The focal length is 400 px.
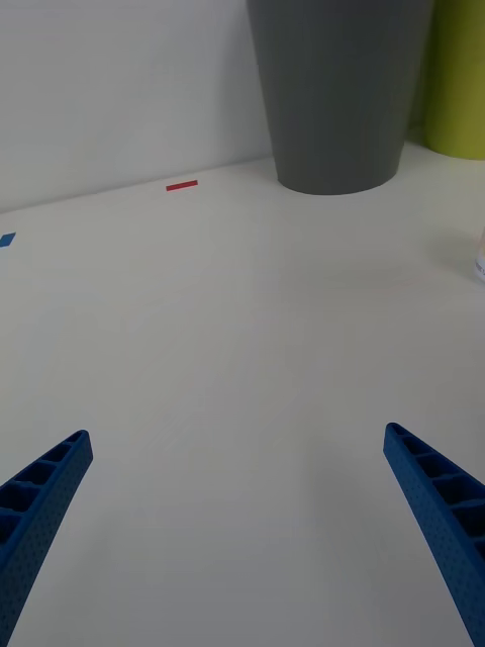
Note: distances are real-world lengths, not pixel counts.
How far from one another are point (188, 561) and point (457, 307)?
0.838 feet

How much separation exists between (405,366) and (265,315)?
11.6 centimetres

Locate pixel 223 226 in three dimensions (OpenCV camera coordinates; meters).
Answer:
(-0.020, -0.114, 0.458)

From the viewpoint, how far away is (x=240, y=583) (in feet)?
0.580

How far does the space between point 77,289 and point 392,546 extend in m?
0.350

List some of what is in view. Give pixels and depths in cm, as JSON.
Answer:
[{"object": "gray bin", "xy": [340, 92], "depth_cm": 39.8}]

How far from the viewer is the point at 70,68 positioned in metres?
0.499

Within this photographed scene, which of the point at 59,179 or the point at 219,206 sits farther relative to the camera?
the point at 59,179

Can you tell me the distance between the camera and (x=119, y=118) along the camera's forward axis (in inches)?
21.37

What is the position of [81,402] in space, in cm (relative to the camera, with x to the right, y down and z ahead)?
(-11.3, 5.5, 28.0)

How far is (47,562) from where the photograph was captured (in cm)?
19.6

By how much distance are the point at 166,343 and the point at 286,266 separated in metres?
0.139

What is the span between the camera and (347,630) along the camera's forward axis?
0.518 ft

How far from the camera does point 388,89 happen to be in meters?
0.402

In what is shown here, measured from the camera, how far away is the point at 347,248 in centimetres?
38.9

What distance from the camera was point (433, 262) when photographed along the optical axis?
352 millimetres

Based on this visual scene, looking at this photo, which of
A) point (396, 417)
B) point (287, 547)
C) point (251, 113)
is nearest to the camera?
point (287, 547)

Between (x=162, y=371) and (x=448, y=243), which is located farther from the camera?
(x=448, y=243)
